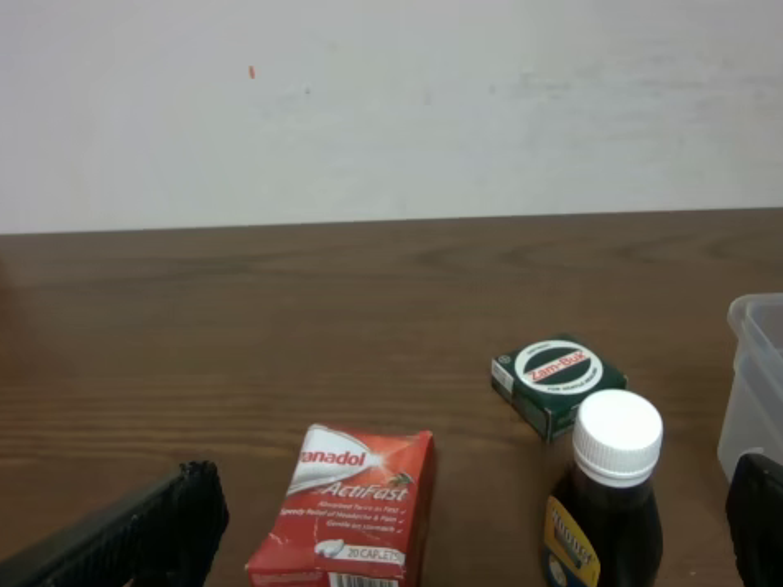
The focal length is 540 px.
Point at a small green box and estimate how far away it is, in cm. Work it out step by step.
Pixel: (548, 375)
Edges: (514, 407), (590, 350)
Size in pixels = √((590 - 514)² + (407 - 350)²) = 95 px
True size ≈ 6.3 cm
Distance = focal length · true size / size in pixels = 540 · 6.3 / 95 = 35.8 cm
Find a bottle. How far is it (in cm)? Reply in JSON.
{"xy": [602, 536], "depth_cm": 19.8}
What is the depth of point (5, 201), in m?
0.64
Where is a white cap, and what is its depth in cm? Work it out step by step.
Pixel: (617, 434)
Edges: (608, 486), (626, 392)
Size in pixels = √((626 - 608)² + (486 - 392)²) = 96 px
True size ≈ 3.4 cm
Distance = focal length · true size / size in pixels = 540 · 3.4 / 96 = 19.1 cm
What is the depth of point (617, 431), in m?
0.18
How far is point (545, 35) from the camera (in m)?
0.53
